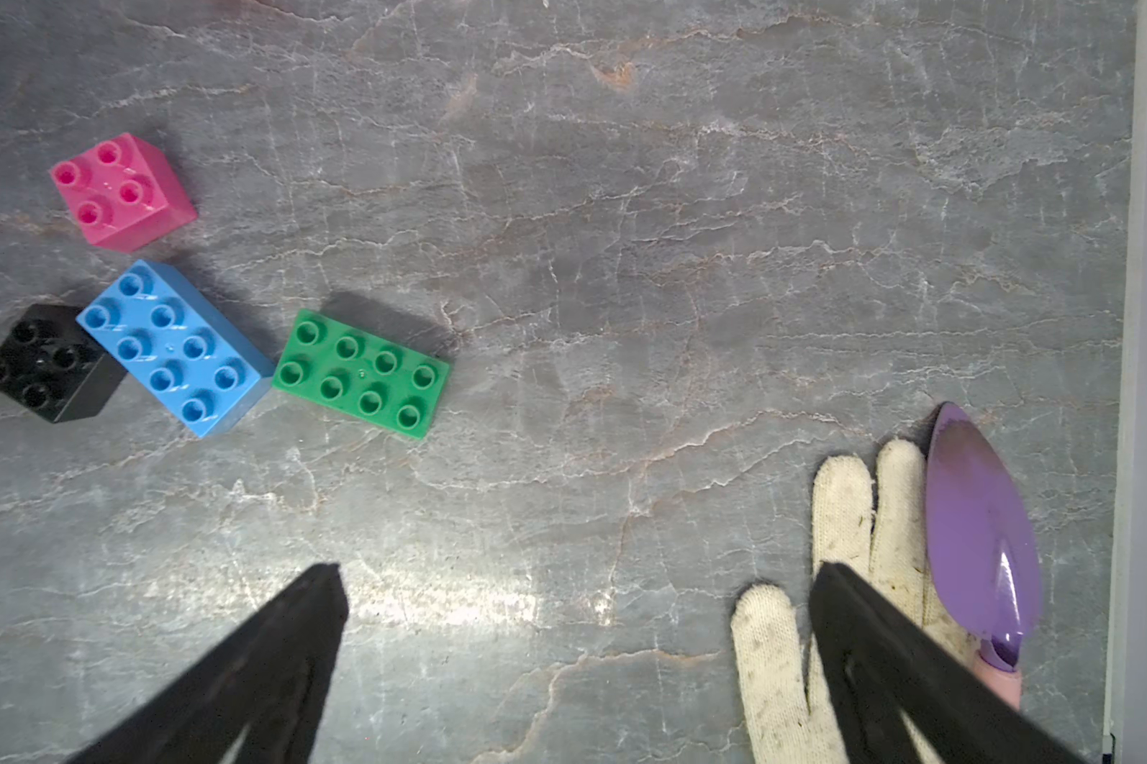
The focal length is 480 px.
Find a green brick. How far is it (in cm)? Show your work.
Location: (347, 370)
Endpoints: (286, 346), (436, 404)
Size in pixels = sqrt((436 - 286)**2 + (404 - 346)**2) = 161 px
True size ~ 6.4 cm
Distance = focal length * true size / size in pixels = 480 * 6.4 / 161 = 19.1 cm
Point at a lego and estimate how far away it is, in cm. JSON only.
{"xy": [183, 352], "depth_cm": 18.9}
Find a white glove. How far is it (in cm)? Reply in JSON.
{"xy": [793, 729], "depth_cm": 23.1}
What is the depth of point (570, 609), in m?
0.225
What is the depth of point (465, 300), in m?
0.226
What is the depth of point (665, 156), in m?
0.242
